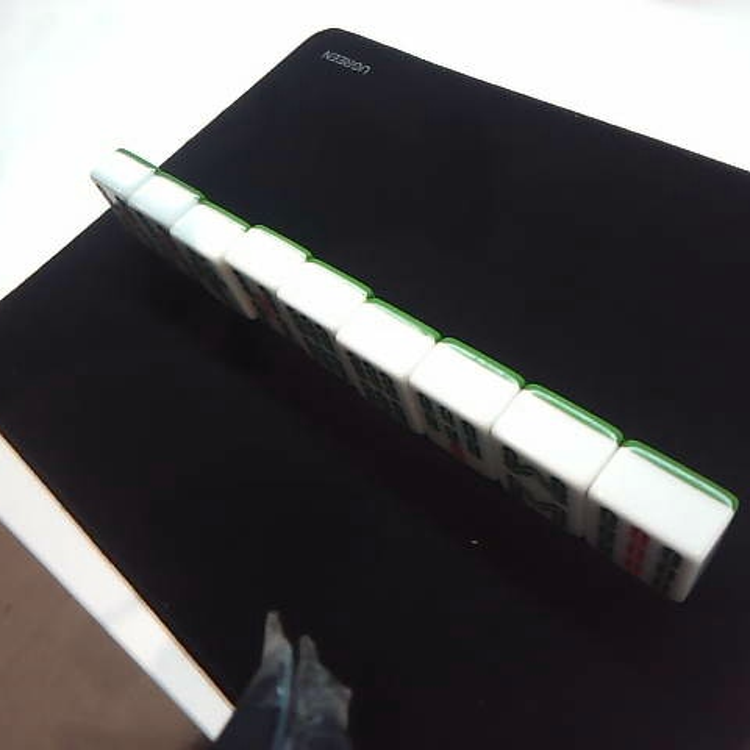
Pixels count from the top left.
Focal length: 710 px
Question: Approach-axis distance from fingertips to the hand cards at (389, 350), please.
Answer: about 5.7 inches

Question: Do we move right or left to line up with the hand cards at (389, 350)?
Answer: right

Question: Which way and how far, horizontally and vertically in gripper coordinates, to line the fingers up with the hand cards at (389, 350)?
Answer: 0.6 inches to the right, then 1.4 inches down

